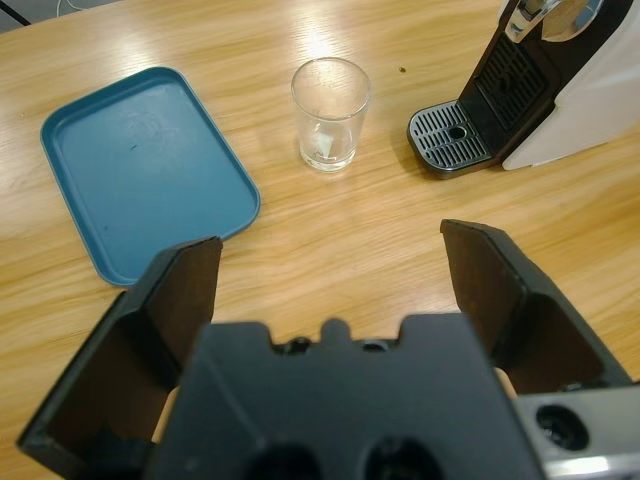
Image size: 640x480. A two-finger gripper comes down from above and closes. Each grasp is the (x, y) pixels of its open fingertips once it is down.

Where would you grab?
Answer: [[284, 106], [374, 116]]

